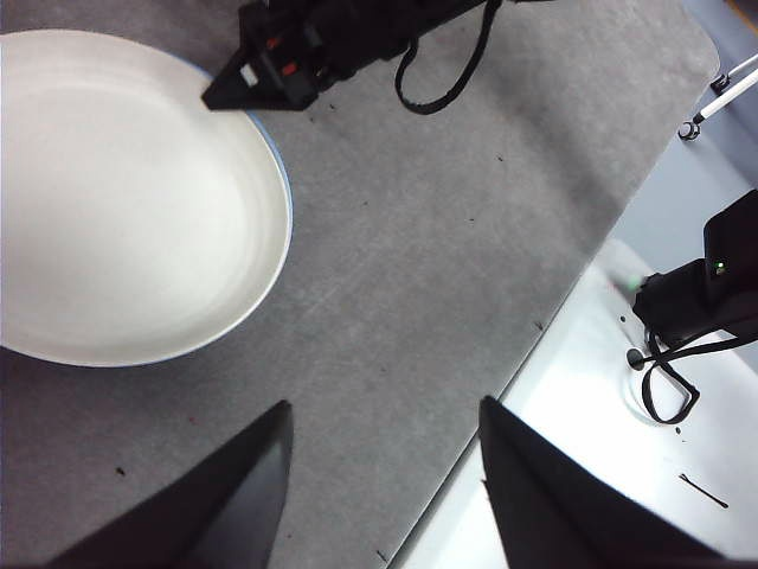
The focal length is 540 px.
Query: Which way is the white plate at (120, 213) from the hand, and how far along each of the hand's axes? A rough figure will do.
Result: left: 15 centimetres; up: 0 centimetres; forward: 20 centimetres
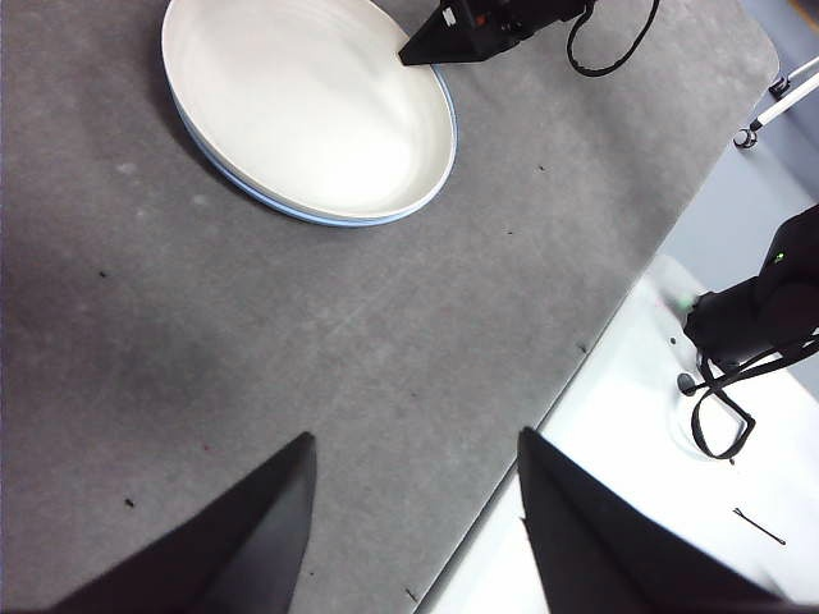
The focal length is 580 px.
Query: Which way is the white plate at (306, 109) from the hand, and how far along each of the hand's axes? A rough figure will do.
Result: left: 8 centimetres; up: 6 centimetres; forward: 33 centimetres
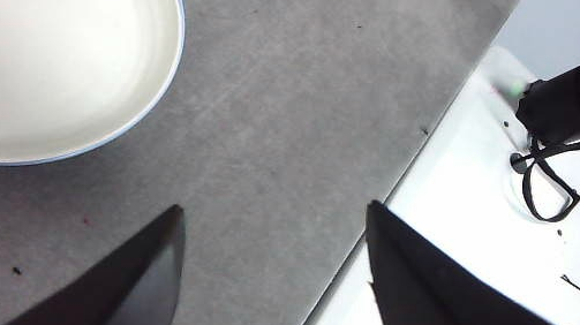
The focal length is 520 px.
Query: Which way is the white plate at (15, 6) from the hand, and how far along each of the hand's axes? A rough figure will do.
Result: left: 16 centimetres; up: 1 centimetre; forward: 21 centimetres
